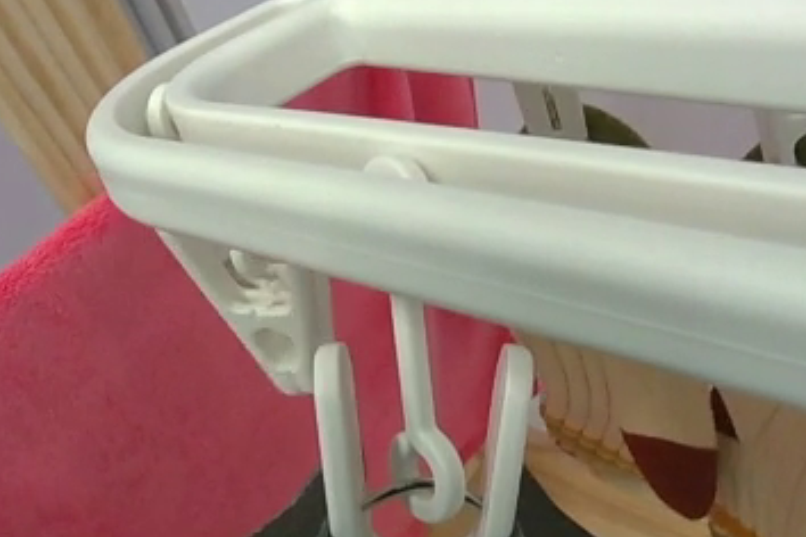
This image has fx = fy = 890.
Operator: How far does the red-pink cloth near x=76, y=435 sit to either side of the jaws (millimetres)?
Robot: left: 114 millimetres
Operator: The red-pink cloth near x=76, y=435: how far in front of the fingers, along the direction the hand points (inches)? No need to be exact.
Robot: 3 inches
